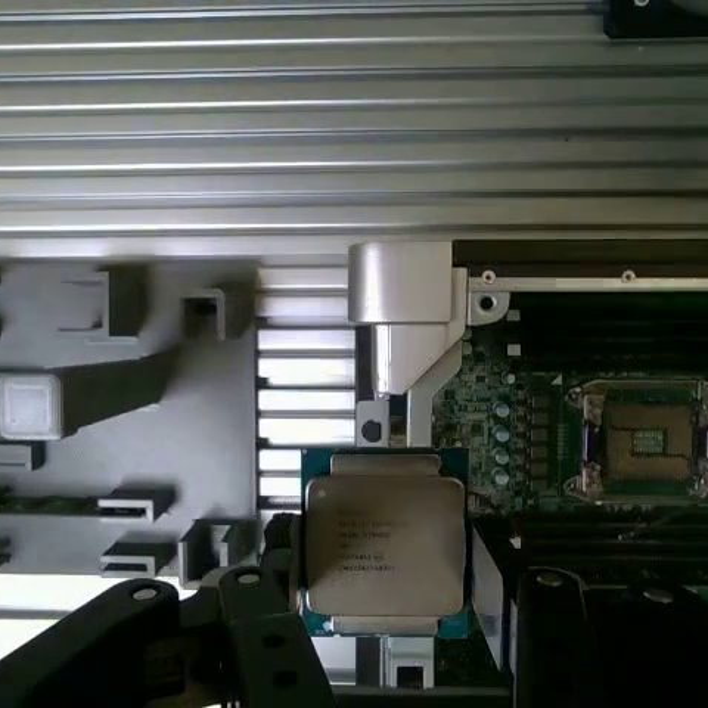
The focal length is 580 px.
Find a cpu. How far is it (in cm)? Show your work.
Location: (381, 547)
Opposite edges: (385, 450), (385, 633)
Size in the image = 633 - 450 = 183 px
Real size ≈ 4.3 cm
Distance = focal length * real size / size in the image = 580 * 4.3 / 183 = 13.6 cm
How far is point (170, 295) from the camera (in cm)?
37.4
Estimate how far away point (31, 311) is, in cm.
37.6
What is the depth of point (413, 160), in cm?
37.7
